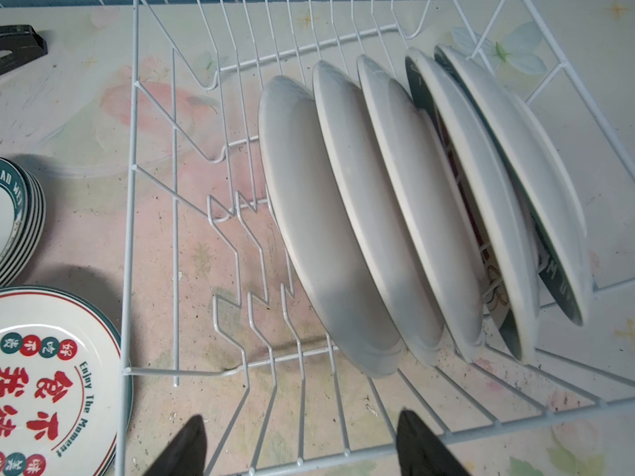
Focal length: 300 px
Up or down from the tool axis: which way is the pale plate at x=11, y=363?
down

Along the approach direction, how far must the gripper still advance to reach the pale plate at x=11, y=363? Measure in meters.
approx. 0.163 meters

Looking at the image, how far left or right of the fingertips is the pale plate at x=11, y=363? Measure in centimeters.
left: 28.4 centimeters

